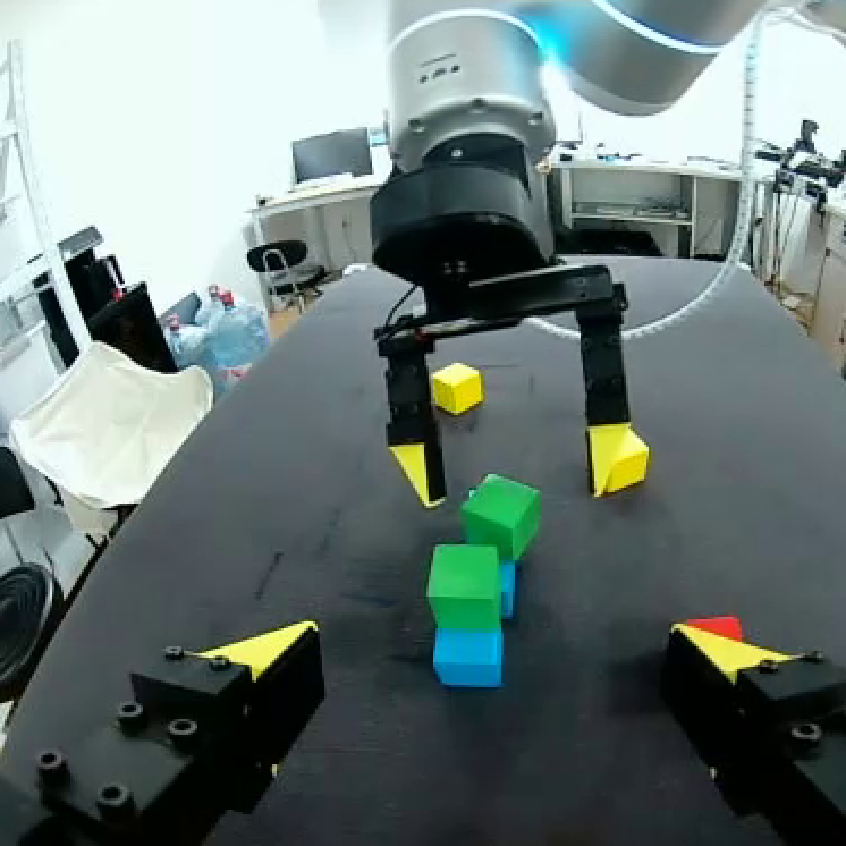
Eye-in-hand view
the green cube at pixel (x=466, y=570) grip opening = 3.2 centimetres
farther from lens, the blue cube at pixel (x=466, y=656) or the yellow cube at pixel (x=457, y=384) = the yellow cube
